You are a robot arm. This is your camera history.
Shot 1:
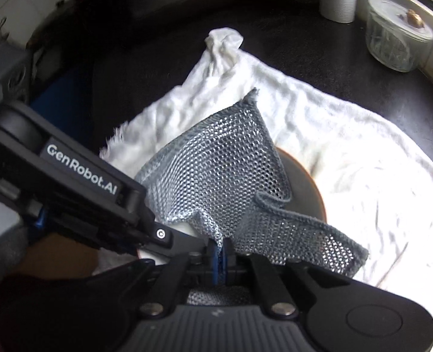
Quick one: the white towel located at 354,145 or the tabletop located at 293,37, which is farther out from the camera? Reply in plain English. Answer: Between the tabletop located at 293,37 and the white towel located at 354,145, the object deeper in the scene is the tabletop.
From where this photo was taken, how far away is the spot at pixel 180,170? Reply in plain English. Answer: The distance from the camera to the spot at pixel 180,170 comes out to 12.6 centimeters.
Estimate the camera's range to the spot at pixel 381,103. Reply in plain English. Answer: The spot at pixel 381,103 has a depth from the camera of 19.8 centimeters.
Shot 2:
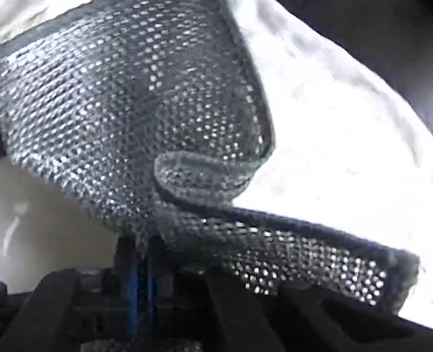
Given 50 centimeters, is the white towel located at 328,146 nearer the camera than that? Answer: Yes.
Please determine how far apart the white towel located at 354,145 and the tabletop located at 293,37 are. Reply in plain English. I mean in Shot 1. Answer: The actual distance between the white towel located at 354,145 and the tabletop located at 293,37 is close to 19.9 centimeters.
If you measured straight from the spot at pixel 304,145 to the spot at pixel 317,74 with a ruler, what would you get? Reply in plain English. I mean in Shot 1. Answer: The straight-line distance between the spot at pixel 304,145 and the spot at pixel 317,74 is 11.1 centimeters.
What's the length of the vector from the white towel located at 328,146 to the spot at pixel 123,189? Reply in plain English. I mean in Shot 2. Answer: Straight-line distance, the white towel located at 328,146 to the spot at pixel 123,189: 14.0 centimeters.
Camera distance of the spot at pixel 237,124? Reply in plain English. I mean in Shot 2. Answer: The spot at pixel 237,124 has a depth from the camera of 11.7 centimeters.
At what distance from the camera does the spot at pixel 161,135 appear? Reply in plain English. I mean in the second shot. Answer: The camera is separated from the spot at pixel 161,135 by 11.9 centimeters.
